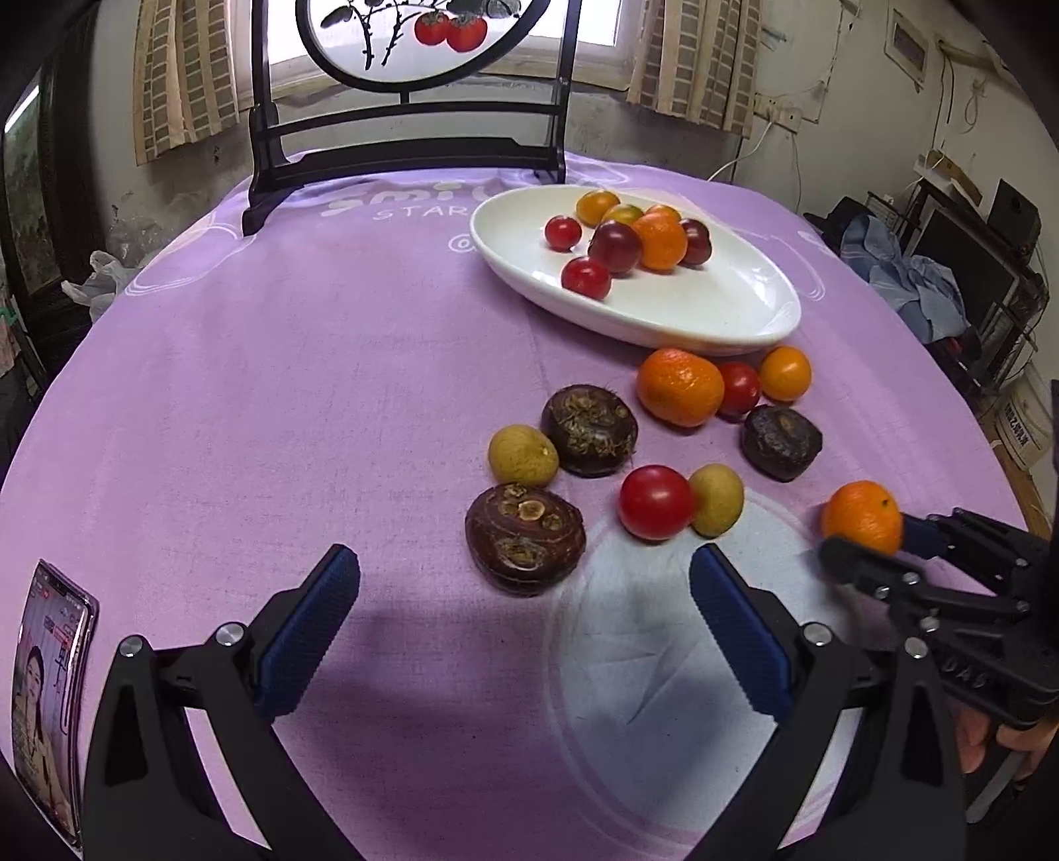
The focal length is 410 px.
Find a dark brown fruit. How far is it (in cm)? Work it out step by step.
Position in the image: (523, 533)
Endpoints: (469, 507), (574, 568)
Apparent size = √((574 − 469)² + (568 − 507)²) = 121 px
Actual size ≈ 4.1 cm
Depth = focal length × actual size / apparent size = 410 × 4.1 / 121 = 13.9 cm
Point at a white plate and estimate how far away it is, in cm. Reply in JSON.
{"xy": [729, 306], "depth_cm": 27.3}
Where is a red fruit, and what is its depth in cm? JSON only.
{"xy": [582, 276], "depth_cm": 22.4}
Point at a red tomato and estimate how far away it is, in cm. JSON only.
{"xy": [656, 503], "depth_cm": 14.2}
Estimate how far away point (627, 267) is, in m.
0.268
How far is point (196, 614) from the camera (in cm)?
11.3
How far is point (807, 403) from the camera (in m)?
0.222
